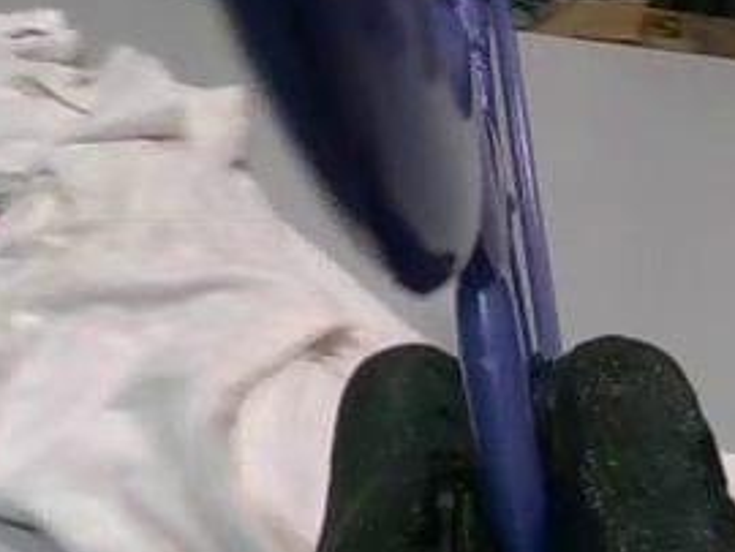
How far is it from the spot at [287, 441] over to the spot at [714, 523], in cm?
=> approx. 24.0 centimetres
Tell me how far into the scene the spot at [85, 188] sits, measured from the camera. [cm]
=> approx. 46.0 centimetres
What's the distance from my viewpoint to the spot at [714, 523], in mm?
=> approx. 66 millimetres
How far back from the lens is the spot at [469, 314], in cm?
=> approx. 8.4 centimetres
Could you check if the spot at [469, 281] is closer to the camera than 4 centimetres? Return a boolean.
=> false
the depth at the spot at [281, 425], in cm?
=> approx. 30.5 centimetres
